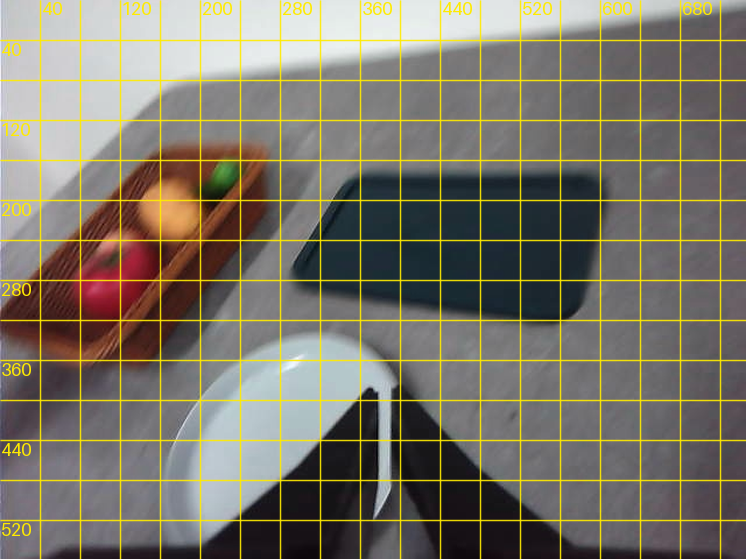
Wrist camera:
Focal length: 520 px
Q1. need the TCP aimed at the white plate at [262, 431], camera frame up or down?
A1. down

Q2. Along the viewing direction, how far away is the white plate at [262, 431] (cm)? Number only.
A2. 40.2

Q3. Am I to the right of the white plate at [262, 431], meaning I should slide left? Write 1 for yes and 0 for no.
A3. 1

